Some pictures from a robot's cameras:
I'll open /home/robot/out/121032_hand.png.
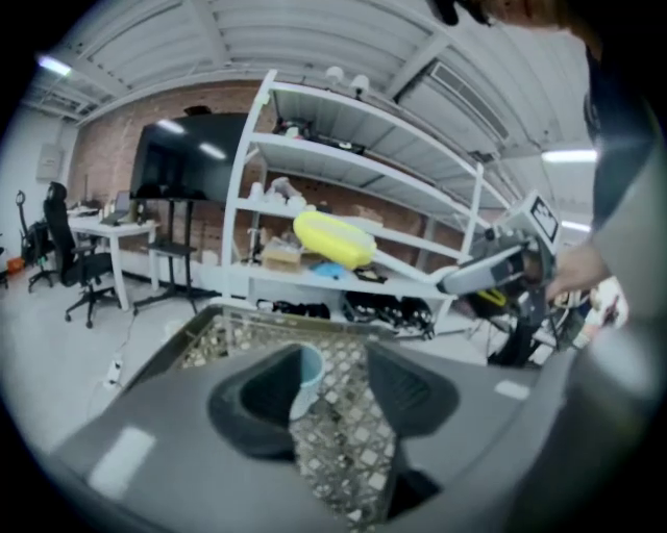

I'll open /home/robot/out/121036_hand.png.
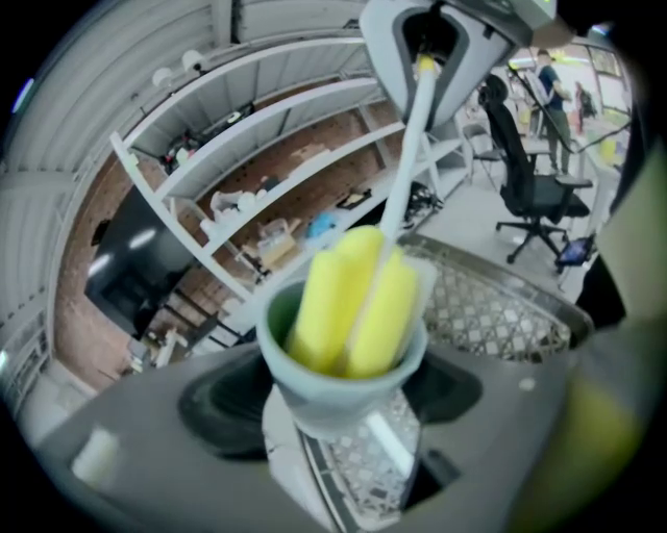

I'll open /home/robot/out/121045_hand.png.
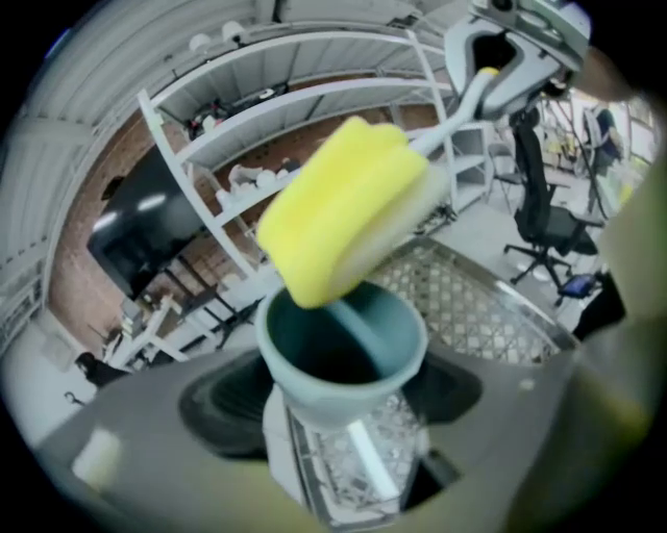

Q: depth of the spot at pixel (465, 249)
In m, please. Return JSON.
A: {"result_m": 1.21}
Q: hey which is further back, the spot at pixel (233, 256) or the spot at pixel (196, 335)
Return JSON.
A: {"result": "spot at pixel (196, 335)"}
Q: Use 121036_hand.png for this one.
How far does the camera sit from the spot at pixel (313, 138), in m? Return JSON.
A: {"result_m": 1.29}
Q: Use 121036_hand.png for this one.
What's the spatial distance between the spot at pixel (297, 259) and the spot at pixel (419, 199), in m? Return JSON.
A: {"result_m": 1.31}
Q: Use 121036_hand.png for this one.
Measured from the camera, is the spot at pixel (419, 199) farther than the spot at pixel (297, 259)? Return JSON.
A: {"result": true}
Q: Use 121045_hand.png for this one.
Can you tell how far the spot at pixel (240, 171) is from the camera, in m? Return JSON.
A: {"result_m": 0.81}
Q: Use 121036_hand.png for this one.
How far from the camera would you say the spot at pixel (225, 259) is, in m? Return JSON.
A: {"result_m": 1.32}
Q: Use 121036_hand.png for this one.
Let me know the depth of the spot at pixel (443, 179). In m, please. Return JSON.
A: {"result_m": 1.64}
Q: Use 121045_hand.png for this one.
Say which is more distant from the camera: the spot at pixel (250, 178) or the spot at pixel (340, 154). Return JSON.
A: {"result": "spot at pixel (250, 178)"}
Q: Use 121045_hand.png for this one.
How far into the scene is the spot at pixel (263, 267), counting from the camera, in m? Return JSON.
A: {"result_m": 0.99}
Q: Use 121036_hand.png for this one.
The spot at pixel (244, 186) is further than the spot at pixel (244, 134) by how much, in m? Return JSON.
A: {"result_m": 0.53}
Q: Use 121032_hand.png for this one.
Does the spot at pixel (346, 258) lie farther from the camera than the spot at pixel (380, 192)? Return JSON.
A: {"result": false}
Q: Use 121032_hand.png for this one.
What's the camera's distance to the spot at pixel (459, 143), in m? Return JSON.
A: {"result_m": 1.43}
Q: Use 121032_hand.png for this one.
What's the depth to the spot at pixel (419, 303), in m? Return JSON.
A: {"result_m": 1.54}
